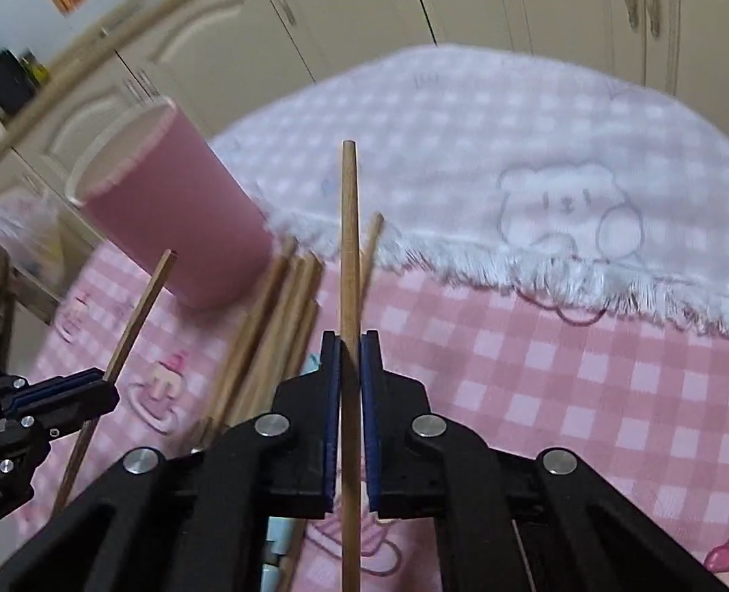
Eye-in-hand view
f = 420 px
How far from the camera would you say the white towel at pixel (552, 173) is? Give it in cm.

Approx. 20.9 centimetres.

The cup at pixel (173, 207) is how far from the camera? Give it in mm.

Approx. 194 millimetres.

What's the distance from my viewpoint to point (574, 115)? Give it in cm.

Approx. 22.4 centimetres.

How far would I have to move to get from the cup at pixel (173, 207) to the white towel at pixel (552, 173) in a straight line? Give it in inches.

Approx. 8.0 inches.

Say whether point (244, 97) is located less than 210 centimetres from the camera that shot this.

Yes.

